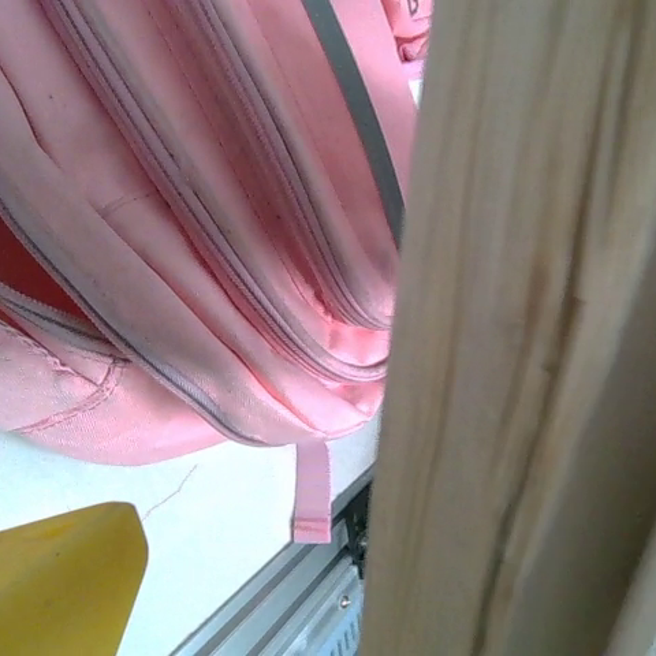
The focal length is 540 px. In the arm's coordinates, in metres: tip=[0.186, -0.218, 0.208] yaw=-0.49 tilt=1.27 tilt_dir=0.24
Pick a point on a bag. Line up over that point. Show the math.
Bag: pixel (185, 187)
Spot straight below the gripper: left of the picture
Gap right in the picture ≈ 0.031 m
Gap up in the picture ≈ 0.101 m
Picture right, in the arm's axes = (cos(yaw), sin(yaw)) = (cos(-0.49), sin(-0.49)) = (0.882, -0.471)
Picture up, in the arm's axes = (-sin(yaw), cos(yaw)) = (0.471, 0.882)
Move = gap right * picture right + gap up * picture up = 0.031 * (0.882, -0.471) + 0.101 * (0.471, 0.882) = (0.075, 0.074) m
New position = tip + move = (0.186, -0.218) + (0.075, 0.074) = (0.261, -0.144) m
Distance to move = sqrt(0.075^2 + 0.074^2) = 0.105 m
Lined up before the move (within 0.02 m)? 0.105 >= 0.02, so no
